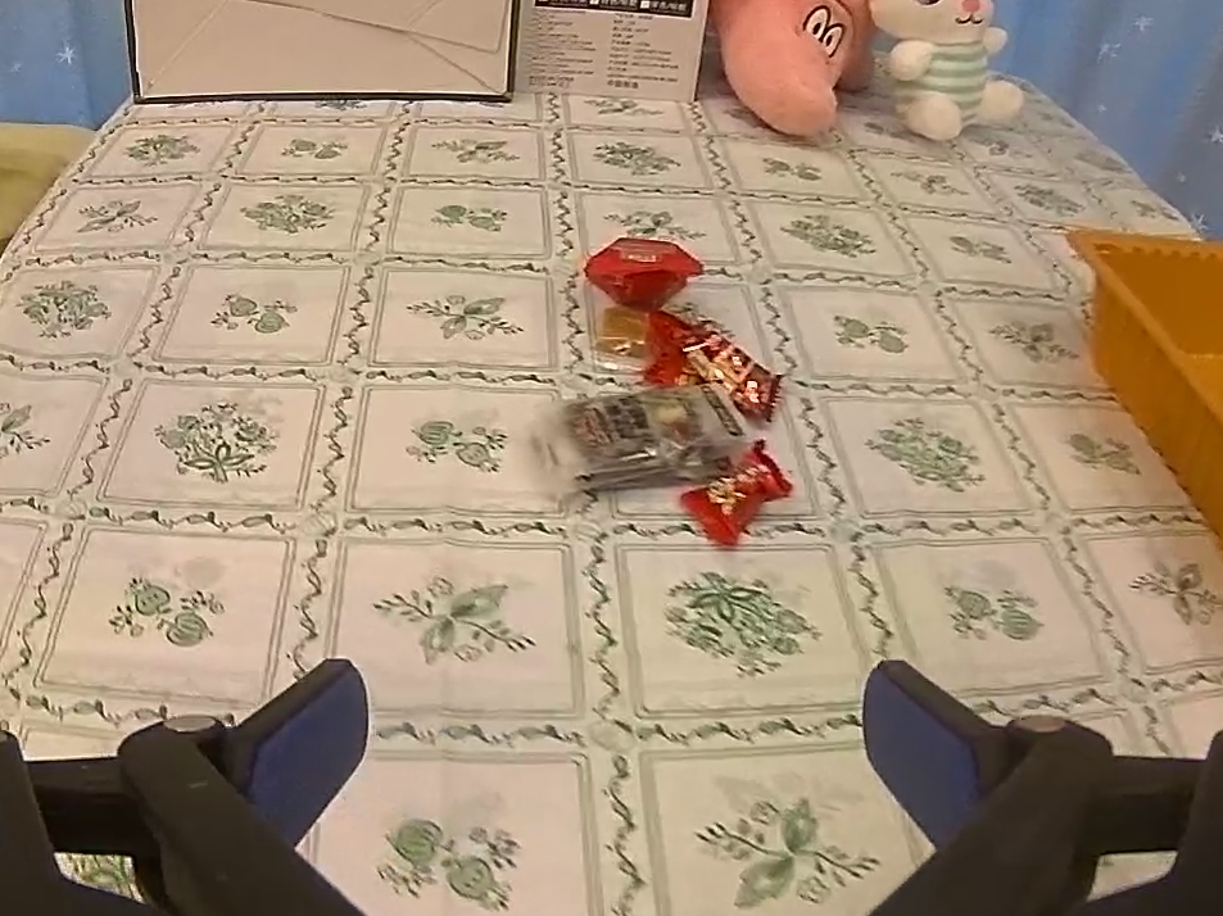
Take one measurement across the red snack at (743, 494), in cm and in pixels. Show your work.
Real size: about 3.8 cm
Edge pixels: (699, 526), (779, 469)
Apparent size = sqrt((779 - 699)^2 + (526 - 469)^2) = 98 px
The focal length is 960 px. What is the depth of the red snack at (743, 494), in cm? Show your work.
Distance from the camera = focal length * real size / apparent size = 960 * 3.8 / 98 = 37.2 cm
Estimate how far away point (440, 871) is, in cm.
25.6
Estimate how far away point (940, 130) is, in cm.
65.5
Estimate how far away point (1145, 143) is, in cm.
94.0
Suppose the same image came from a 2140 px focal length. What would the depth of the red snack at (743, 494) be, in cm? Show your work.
Distance from the camera = focal length * real size / apparent size = 2140 * 3.8 / 98 = 83.0 cm
